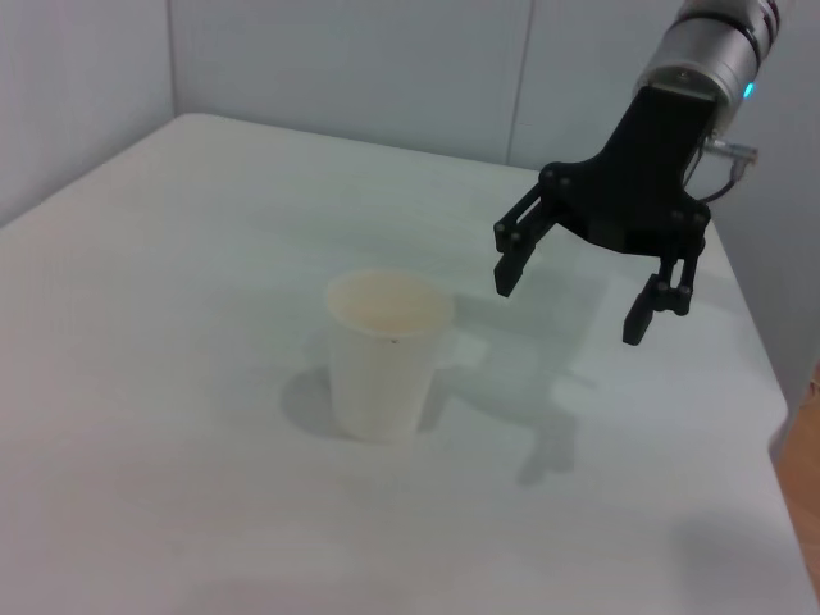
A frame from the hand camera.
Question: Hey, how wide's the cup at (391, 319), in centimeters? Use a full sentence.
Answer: From the image, the width of the cup at (391, 319) is estimated at 5.7 cm.

